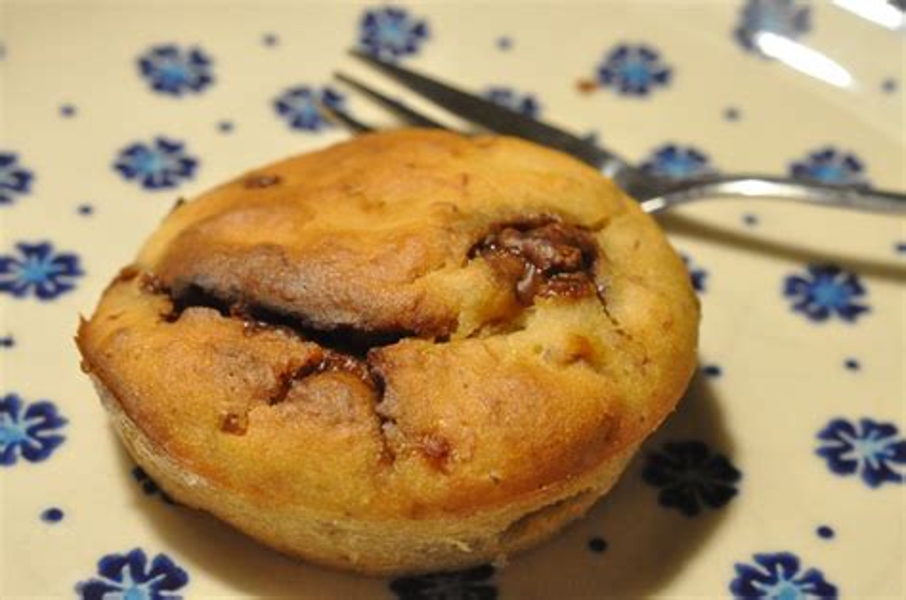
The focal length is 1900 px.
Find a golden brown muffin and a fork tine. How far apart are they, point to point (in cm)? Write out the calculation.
Golden brown muffin: pixel (394, 348), depth ≈ 20.4 cm
Fork tine: pixel (488, 111), depth ≈ 27.0 cm
Difference across the image ≈ 3.4 cm
Depth difference = 27.0 - 20.4 = 6.6 cm
Straight-line distance = sqrt(difference across the image^2 + depth difference^2) = sqrt(3.4^2 + 6.6^2) = 7.4 cm
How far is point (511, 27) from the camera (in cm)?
29.6
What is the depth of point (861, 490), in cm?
22.5
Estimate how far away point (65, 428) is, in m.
0.226
